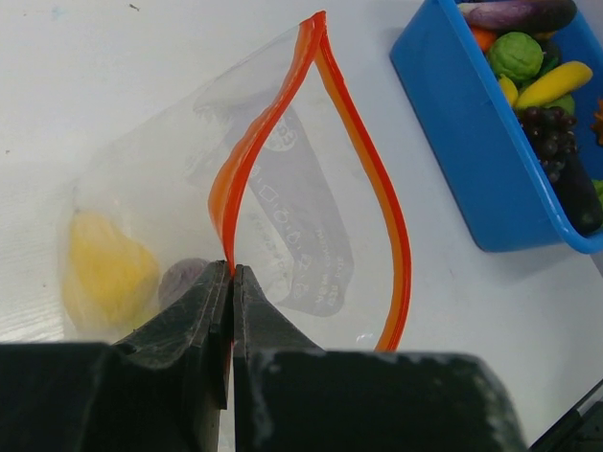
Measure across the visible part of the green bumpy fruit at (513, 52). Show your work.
Actual size ≈ 6.8 cm
Edge pixels: (504, 34), (527, 79)
Size in the image = √((527 − 504)² + (79 − 34)²) = 51 px
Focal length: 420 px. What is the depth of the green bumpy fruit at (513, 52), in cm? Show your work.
Depth = focal length × actual size ÷ size in the image = 420 × 6.8 ÷ 51 = 56.0 cm
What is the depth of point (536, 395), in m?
0.51
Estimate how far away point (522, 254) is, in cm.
58.2
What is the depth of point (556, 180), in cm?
53.1
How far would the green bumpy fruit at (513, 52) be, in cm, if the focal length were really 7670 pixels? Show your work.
Depth = focal length × actual size ÷ size in the image = 7670 × 6.8 ÷ 51 = 1022.7 cm
